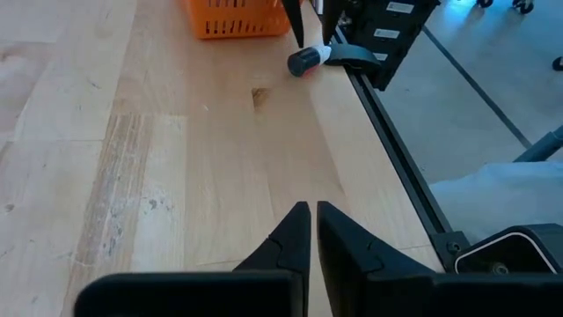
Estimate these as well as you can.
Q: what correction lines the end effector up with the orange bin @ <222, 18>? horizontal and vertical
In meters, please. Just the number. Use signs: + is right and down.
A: [-0.063, -0.088]
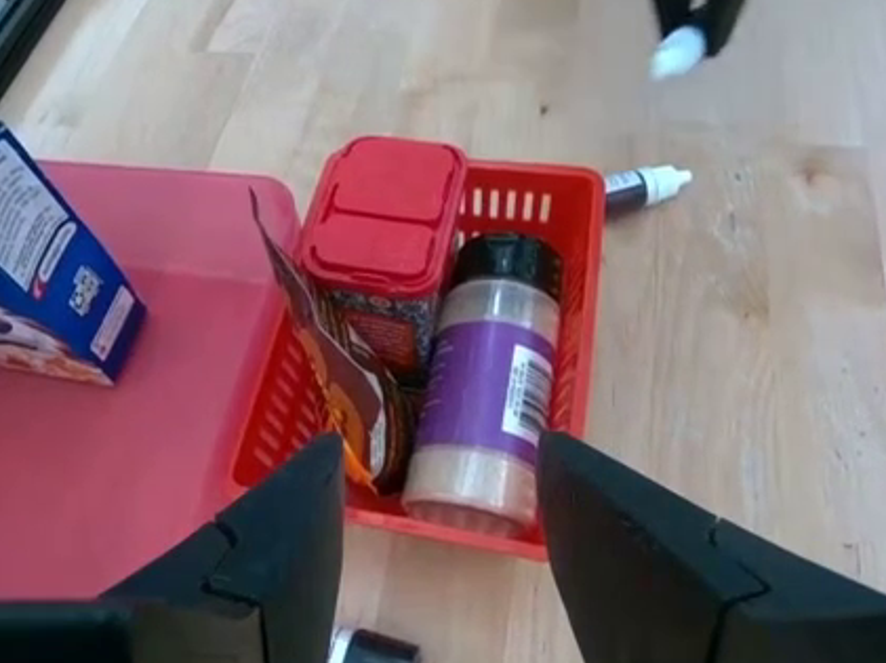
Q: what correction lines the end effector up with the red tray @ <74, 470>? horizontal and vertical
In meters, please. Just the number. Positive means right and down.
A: [-0.140, 0.101]
